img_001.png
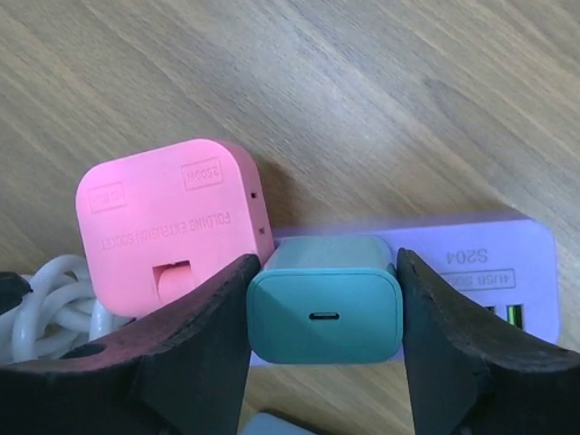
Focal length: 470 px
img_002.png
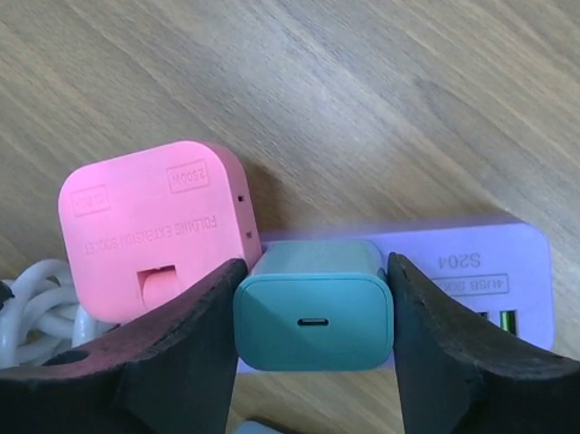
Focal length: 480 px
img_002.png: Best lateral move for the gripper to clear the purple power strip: left.
